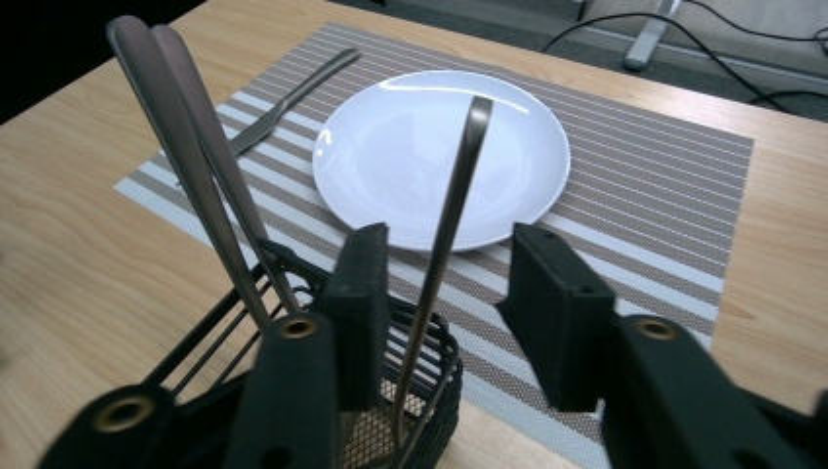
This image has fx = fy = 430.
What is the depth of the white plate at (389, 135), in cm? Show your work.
Physical size ≈ 19.9 cm
Edges: (313, 160), (569, 160)
Size in the image = 569 − 313 = 256 px
Depth = focal length × physical size / size in the image = 430 × 19.9 / 256 = 33.4 cm
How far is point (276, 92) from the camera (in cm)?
42.5
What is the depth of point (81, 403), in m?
0.254
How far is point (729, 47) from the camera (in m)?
1.415
